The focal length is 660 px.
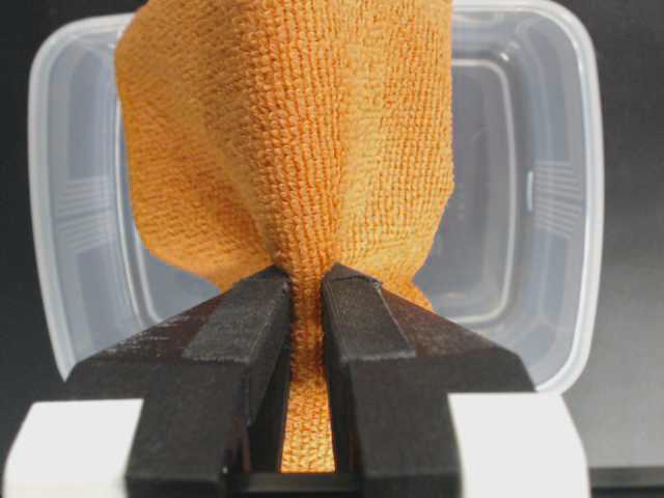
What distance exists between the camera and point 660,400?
0.307 m

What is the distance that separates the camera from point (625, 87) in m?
0.284

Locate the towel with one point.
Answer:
(292, 136)

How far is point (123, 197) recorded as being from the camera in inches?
11.38

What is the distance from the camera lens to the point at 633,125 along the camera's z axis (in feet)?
0.937

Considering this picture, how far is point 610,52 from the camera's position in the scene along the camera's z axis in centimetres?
28.1

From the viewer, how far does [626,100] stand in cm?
28.4

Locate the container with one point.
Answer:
(583, 208)
